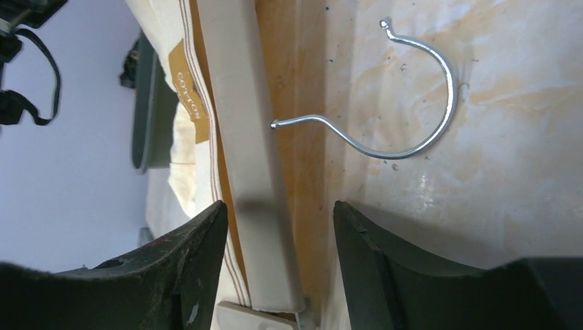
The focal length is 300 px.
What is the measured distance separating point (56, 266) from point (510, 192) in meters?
0.97

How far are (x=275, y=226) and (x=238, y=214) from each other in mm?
21

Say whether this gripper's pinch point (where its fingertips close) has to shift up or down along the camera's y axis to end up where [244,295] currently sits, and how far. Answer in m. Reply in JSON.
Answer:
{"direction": "down", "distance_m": 0.050}

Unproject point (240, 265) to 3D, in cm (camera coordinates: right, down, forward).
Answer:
(-2.7, 5.3, 16.0)

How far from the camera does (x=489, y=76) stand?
3.86 inches

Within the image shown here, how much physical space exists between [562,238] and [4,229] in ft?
3.19

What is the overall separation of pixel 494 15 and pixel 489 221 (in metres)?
0.07

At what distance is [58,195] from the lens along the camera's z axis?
0.73 m

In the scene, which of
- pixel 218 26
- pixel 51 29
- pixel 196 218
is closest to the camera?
pixel 196 218

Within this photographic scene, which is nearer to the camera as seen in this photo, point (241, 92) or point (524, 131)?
point (524, 131)

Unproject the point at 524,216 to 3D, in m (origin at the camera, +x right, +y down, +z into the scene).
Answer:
(0.069, 0.015, 0.087)

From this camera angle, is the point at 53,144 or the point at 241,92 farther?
the point at 53,144

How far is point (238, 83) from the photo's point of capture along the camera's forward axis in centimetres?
14.2

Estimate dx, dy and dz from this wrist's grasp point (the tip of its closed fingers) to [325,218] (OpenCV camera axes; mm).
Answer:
(23, 8, 15)

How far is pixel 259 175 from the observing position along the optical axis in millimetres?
144

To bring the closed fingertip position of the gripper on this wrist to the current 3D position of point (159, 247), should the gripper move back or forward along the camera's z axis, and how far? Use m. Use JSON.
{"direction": "back", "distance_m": 0.062}

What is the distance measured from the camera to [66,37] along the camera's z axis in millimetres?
710

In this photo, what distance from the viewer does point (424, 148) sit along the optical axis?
0.12 m

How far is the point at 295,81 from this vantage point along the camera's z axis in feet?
0.66

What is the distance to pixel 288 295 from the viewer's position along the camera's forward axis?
148 millimetres

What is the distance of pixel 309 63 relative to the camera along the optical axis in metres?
0.19

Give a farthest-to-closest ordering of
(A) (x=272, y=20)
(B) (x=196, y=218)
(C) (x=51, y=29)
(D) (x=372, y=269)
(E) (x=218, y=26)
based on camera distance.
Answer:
1. (C) (x=51, y=29)
2. (A) (x=272, y=20)
3. (E) (x=218, y=26)
4. (B) (x=196, y=218)
5. (D) (x=372, y=269)

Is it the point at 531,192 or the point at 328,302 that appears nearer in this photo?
the point at 531,192

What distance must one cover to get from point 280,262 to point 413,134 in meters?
0.09

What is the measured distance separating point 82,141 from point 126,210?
211 mm

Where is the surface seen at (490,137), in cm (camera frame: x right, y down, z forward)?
(6.5, -1.0, 9.7)

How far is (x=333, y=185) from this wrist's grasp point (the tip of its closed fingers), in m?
0.03
